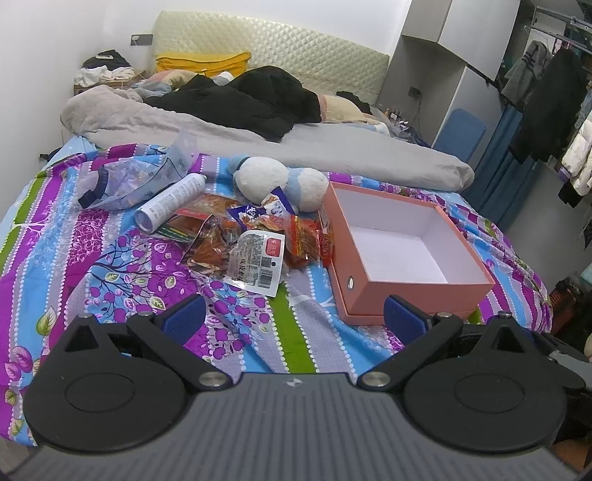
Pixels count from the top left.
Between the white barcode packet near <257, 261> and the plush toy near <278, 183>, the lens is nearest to the white barcode packet.
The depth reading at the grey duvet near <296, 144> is 921 mm.
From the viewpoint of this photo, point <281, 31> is 1605 mm away.
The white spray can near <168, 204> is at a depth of 545 mm.
